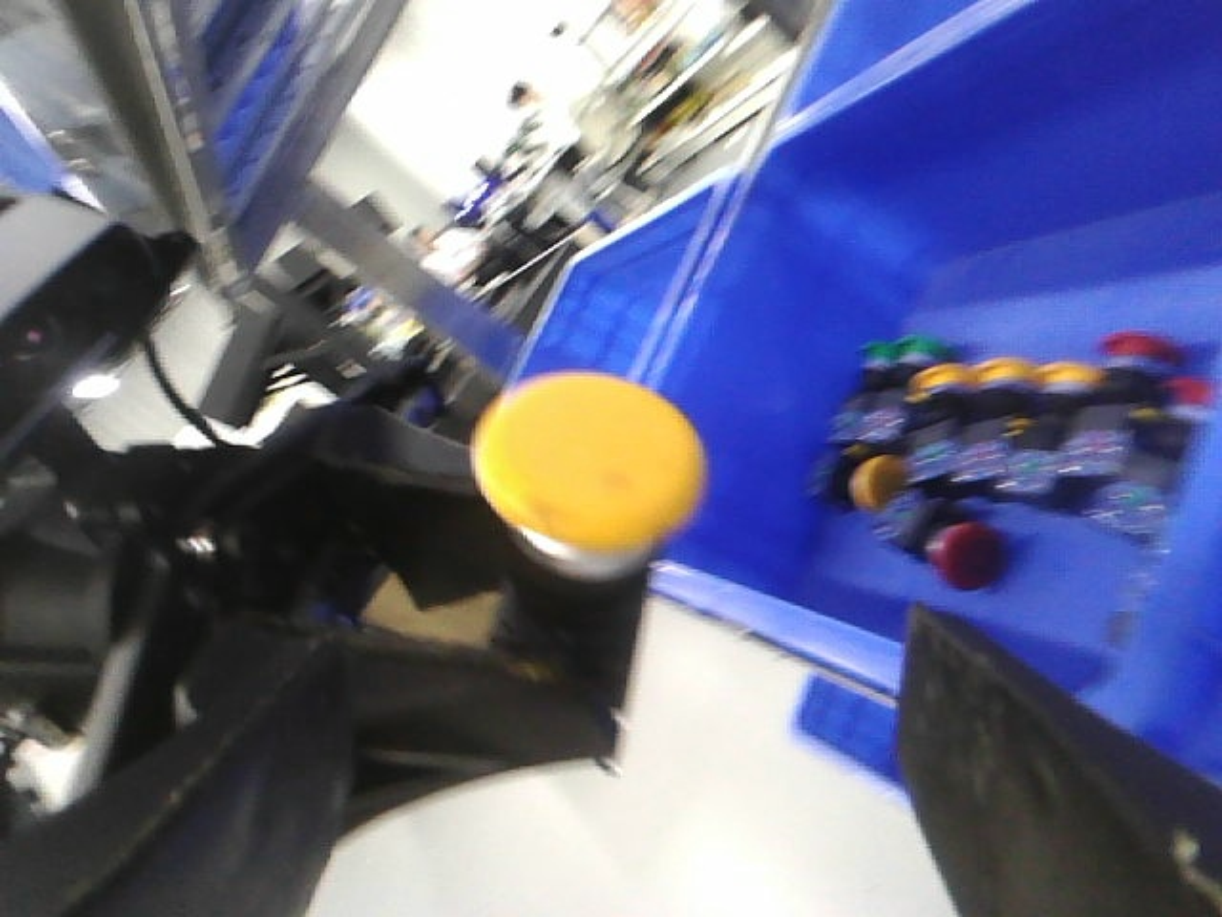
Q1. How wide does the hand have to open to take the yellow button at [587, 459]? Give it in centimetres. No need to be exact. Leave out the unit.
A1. 4

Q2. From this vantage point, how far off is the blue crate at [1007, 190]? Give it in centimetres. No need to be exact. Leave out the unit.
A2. 59

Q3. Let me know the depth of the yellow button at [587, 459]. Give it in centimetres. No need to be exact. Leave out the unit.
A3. 15

